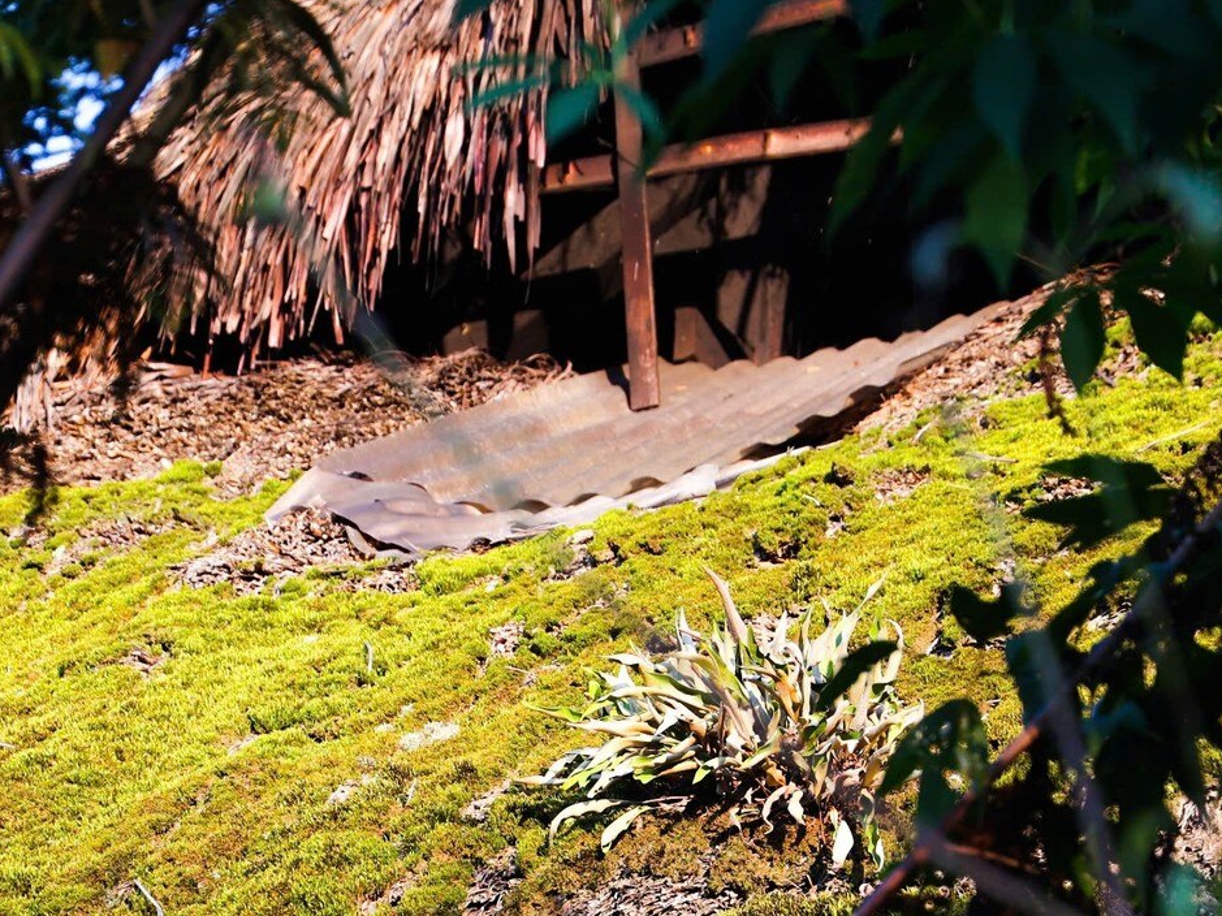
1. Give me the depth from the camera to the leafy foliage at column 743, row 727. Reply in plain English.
The leafy foliage at column 743, row 727 sits 391 centimetres from the camera.
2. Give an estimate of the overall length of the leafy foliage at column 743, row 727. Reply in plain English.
The true length of the leafy foliage at column 743, row 727, not its pixel size, is 63 centimetres.
